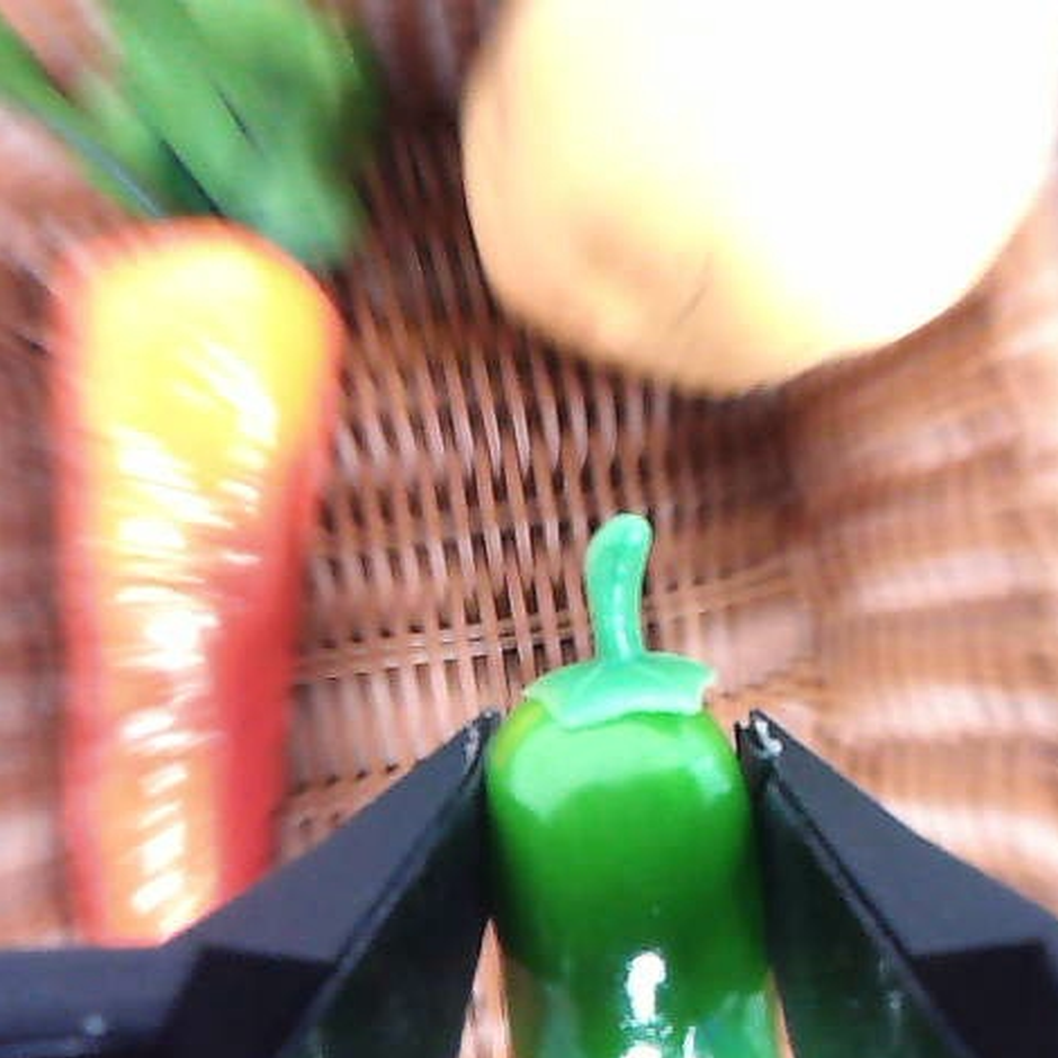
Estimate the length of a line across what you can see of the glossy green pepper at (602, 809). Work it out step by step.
Real size ≈ 2.6 cm
Opposite edges: (494, 823), (744, 791)
Size in pixels = √((744 - 494)² + (823 - 791)²) = 252 px
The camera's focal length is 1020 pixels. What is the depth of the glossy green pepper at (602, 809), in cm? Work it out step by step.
Distance = focal length · real size / size in pixels = 1020 · 2.6 / 252 = 10.5 cm
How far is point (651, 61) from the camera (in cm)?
12.4
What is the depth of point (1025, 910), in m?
0.083
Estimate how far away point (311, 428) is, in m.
0.159
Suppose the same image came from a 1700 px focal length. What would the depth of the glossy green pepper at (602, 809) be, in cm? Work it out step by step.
Distance = focal length · real size / size in pixels = 1700 · 2.6 / 252 = 17.5 cm
